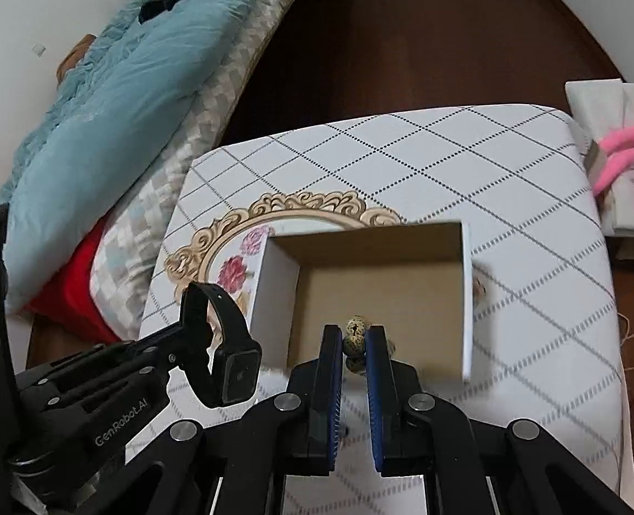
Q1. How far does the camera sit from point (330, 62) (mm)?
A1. 1254 mm

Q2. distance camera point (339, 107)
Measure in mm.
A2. 1107 mm

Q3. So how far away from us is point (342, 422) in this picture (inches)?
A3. 11.2 in

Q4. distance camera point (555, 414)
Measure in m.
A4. 0.209 m

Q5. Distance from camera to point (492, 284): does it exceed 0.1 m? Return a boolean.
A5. true

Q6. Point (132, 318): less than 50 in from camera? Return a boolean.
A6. true

